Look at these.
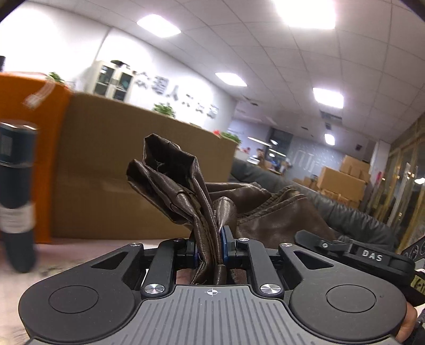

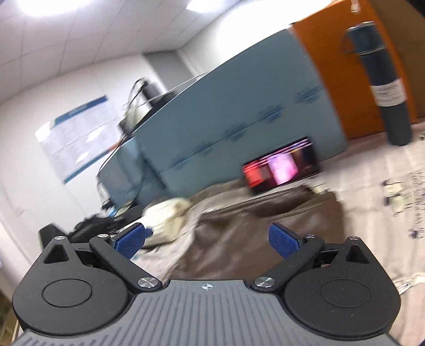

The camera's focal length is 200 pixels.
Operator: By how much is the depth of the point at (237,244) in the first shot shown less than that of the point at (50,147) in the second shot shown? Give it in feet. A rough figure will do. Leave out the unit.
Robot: 5
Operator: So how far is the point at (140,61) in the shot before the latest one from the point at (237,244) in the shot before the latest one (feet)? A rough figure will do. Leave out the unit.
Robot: 14
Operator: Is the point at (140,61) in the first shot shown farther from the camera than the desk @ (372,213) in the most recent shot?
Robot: yes
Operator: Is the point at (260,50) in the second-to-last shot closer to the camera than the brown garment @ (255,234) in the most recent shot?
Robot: no
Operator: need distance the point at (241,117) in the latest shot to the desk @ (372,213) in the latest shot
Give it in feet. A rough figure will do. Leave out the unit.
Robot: 1
